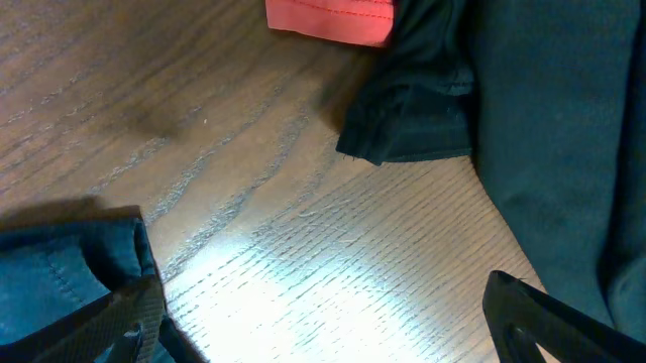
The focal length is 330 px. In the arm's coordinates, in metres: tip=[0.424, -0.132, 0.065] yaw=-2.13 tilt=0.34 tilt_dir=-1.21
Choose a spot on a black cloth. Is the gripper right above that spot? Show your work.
Black cloth: pixel (559, 144)
Spot straight below the gripper: (289, 223)
Error right in the image ≈ 0.139 m
Error up in the image ≈ 0.041 m
Image right, in the arm's axes = (cos(yaw), sin(yaw)) = (cos(-2.13), sin(-2.13)) = (-0.531, -0.848)
Image up, in the arm's axes = (-sin(yaw), cos(yaw)) = (0.848, -0.531)
Move = error right × image right + error up × image up = 0.139 × (-0.531, -0.848) + 0.041 × (0.848, -0.531) = (-0.039, -0.140) m
New position = tip + move = (0.424, -0.132) + (-0.039, -0.140) = (0.385, -0.272) m
Distance to move = √((-0.039)² + (-0.140)²) = 0.145 m
Lined up (within 0.02 m)? 0.145 ≥ 0.02, so no
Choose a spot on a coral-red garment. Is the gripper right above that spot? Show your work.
Coral-red garment: pixel (353, 21)
Spot straight below the gripper: (289, 223)
Error right in the image ≈ 0.027 m
Error up in the image ≈ 0.095 m
Image right, in the arm's axes = (cos(yaw), sin(yaw)) = (cos(-2.13), sin(-2.13)) = (-0.531, -0.848)
Image up, in the arm's axes = (-sin(yaw), cos(yaw)) = (0.848, -0.531)
Move = error right × image right + error up × image up = 0.027 × (-0.531, -0.848) + 0.095 × (0.848, -0.531) = (0.066, -0.073) m
New position = tip + move = (0.424, -0.132) + (0.066, -0.073) = (0.490, -0.205) m
Distance to move = √(0.066² + (-0.073)²) = 0.098 m
Lined up (within 0.02 m)? 0.098 ≥ 0.02, so no
